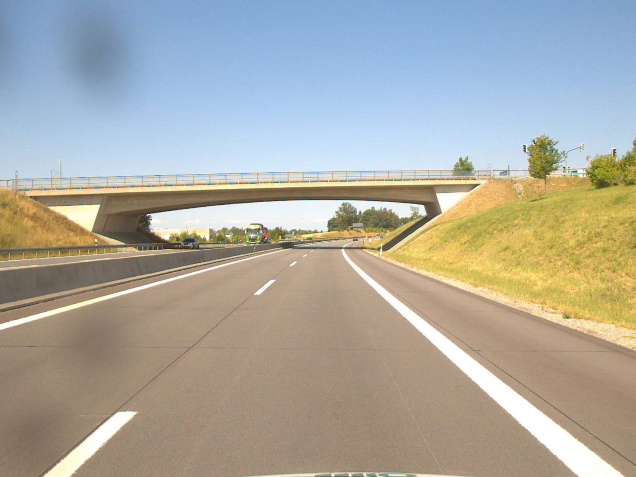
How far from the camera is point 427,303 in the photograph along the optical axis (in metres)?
15.3

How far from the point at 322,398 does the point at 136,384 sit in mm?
1981

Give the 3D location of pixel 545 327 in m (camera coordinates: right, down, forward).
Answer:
(4.05, 1.50, 11.31)

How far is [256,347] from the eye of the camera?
9024 mm

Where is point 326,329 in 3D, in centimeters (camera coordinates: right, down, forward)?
(15, 143, 1062)

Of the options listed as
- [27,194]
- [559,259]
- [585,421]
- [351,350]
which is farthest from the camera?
[27,194]

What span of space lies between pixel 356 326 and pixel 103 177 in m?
68.3

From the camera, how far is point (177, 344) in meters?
9.06

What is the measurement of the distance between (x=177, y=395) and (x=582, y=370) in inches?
183

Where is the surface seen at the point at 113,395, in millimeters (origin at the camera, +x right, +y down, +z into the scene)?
(-1972, 1440, 6226)

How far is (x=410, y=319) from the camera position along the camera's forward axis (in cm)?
1215

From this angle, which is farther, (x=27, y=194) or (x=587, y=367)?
(x=27, y=194)

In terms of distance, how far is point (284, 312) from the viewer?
1318 centimetres

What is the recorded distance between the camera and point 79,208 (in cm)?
7427

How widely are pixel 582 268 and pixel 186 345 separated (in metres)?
19.0

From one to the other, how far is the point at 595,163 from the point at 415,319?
128ft

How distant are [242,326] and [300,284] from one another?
9994 mm

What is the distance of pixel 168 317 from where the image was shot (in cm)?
1213

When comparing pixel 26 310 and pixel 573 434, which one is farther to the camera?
pixel 26 310

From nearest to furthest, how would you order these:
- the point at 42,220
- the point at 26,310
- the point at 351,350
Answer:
the point at 351,350 → the point at 26,310 → the point at 42,220

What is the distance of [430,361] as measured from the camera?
8065mm

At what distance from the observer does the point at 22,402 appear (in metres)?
5.88

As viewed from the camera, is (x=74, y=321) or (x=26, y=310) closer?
(x=74, y=321)
